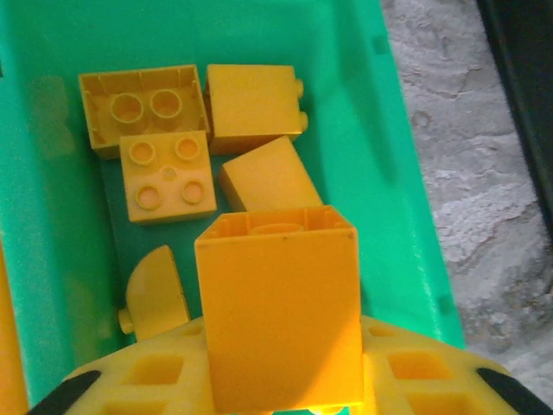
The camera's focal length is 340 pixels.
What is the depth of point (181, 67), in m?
0.141
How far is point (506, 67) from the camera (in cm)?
22.4
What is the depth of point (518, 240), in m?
0.219
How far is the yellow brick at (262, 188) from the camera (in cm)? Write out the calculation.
Actual span ≈ 3.6 cm
Edges: (230, 204), (304, 169)
Span in pixels = √((304 - 230)² + (204 - 169)²) = 82 px
Depth = focal length · actual span / span in pixels = 340 · 3.6 / 82 = 14.9 cm
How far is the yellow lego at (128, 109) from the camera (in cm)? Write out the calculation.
Actual span ≈ 4.7 cm
Edges: (85, 118), (203, 96)
Span in pixels = √((203 - 85)² + (118 - 96)²) = 120 px
Depth = focal length · actual span / span in pixels = 340 · 4.7 / 120 = 13.3 cm
